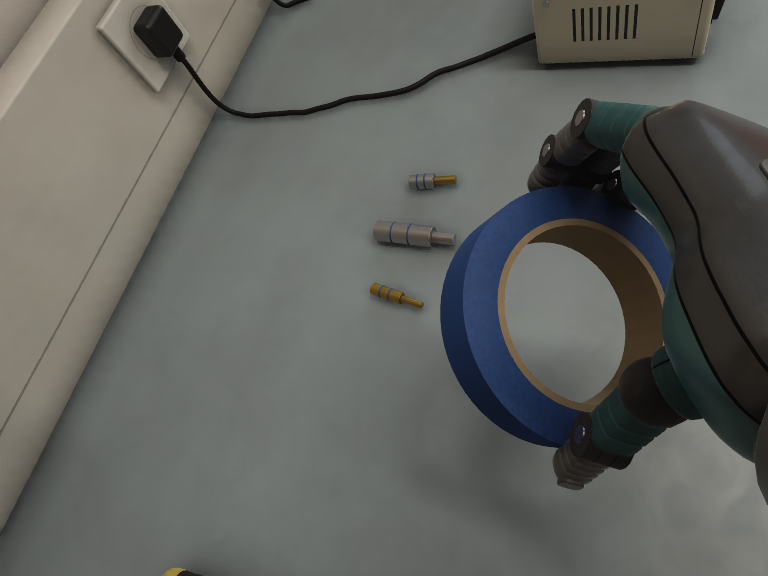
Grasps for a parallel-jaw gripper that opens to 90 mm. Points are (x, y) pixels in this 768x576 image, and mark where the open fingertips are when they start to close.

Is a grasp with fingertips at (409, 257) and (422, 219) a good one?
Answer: Yes

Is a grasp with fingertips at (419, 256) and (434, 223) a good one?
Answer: Yes

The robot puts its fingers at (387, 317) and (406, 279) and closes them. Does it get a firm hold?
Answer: Yes

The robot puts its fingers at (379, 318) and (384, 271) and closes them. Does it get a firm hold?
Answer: Yes

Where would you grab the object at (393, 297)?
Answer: [[390, 315], [406, 282]]

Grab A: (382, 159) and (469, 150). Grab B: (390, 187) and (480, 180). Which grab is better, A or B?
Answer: B

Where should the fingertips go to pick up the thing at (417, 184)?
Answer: [[431, 199], [436, 169]]

